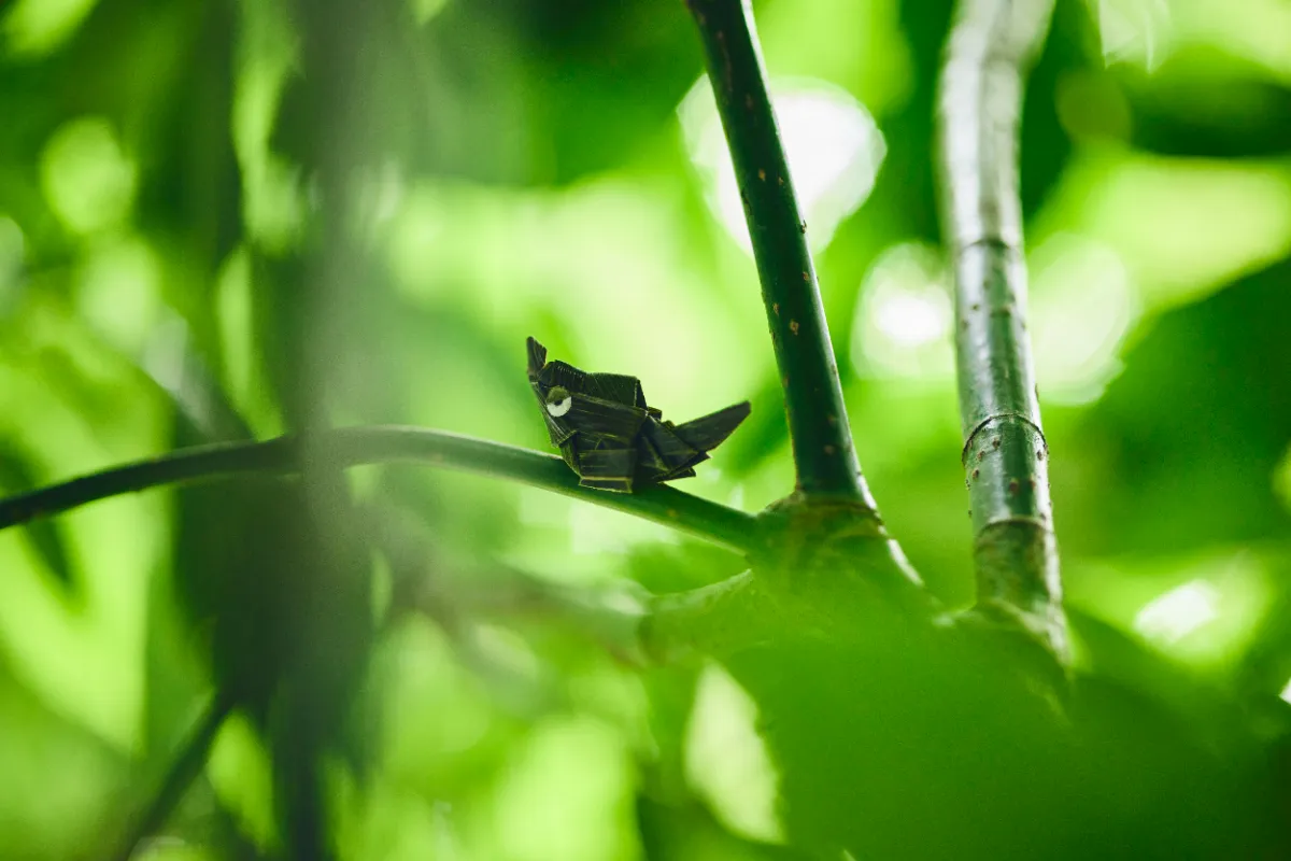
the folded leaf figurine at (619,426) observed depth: 20 cm
